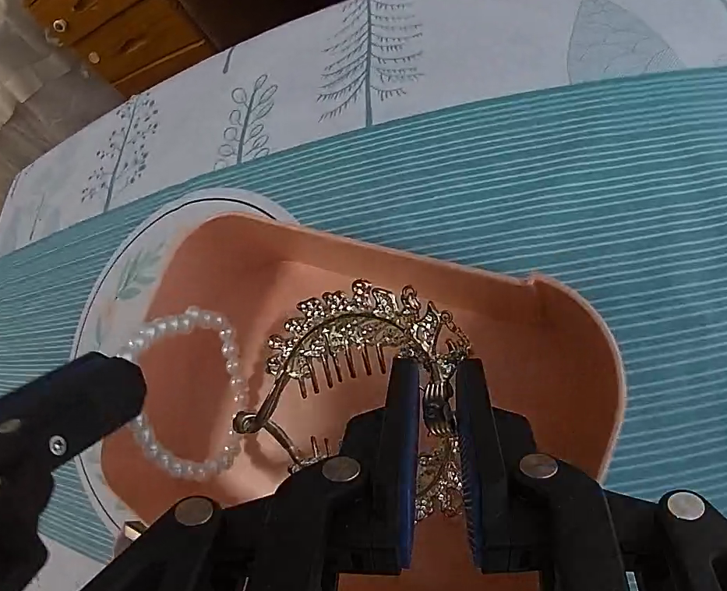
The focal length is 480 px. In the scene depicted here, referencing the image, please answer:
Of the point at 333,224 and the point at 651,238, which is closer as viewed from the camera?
the point at 651,238

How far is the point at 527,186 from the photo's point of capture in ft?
0.656

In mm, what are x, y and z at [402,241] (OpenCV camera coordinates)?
(18, -25, 217)

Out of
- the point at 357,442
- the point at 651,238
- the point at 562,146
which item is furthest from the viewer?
the point at 562,146

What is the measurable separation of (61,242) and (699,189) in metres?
0.428

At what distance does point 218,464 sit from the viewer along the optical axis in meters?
0.211

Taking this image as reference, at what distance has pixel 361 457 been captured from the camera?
0.092 metres

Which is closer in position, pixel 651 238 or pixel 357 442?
pixel 357 442

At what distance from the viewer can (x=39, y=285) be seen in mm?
335

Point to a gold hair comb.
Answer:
(366, 340)

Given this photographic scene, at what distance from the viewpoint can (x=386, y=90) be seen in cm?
25.3

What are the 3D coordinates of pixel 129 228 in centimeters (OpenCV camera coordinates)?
(-16.0, -4.1, 29.6)

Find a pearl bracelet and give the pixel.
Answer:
(179, 402)

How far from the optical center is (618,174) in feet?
0.607

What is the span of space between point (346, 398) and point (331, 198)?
0.100 metres

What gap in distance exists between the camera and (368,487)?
84 millimetres

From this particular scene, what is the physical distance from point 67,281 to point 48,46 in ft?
4.032

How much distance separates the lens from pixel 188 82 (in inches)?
13.27

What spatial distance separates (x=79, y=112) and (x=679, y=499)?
1.590 m
